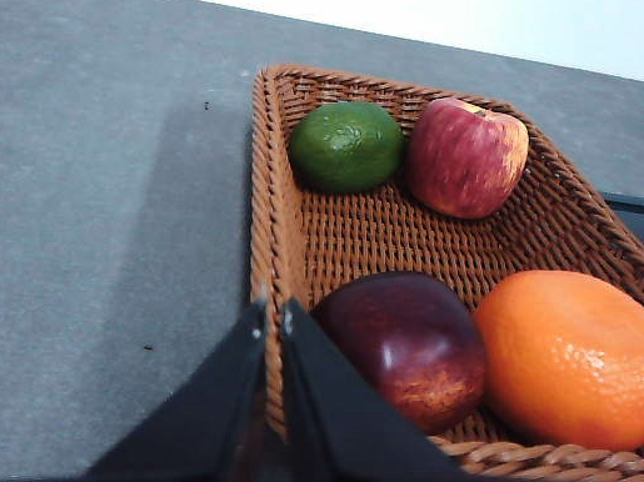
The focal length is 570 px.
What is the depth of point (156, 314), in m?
0.273
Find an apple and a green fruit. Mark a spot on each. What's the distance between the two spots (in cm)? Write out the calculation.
Apple: pixel (468, 150), depth ≈ 33.2 cm
Green fruit: pixel (345, 145), depth ≈ 33.5 cm
Offset in the image plane ≈ 7.1 cm
Depth offset = 33.5 - 33.2 = 0.3 cm
Straight-line distance = √(offset in the image plane² + depth offset²) = √(7.1² + 0.3²) = 7.1 cm
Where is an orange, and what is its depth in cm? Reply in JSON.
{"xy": [573, 347], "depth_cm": 20.9}
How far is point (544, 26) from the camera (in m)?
0.740
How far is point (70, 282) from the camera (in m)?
0.279
